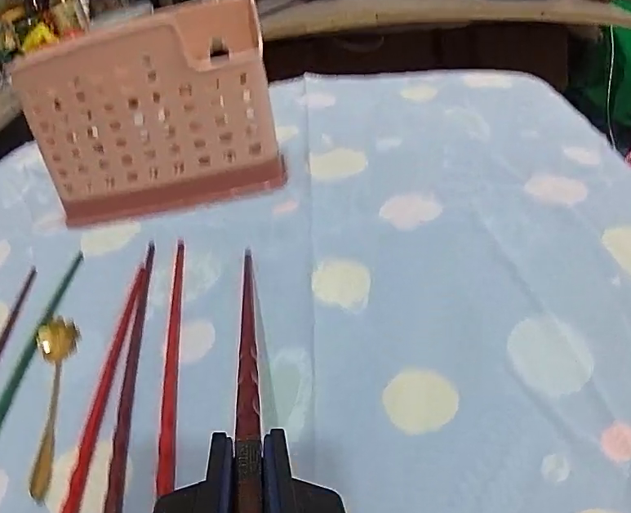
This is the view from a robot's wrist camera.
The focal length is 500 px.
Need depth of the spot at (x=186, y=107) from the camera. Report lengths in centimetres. ~34.3 centimetres
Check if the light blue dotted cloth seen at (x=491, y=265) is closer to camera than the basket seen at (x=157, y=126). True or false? True
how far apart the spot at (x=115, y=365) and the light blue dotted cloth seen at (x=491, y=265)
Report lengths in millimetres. ~219 millimetres
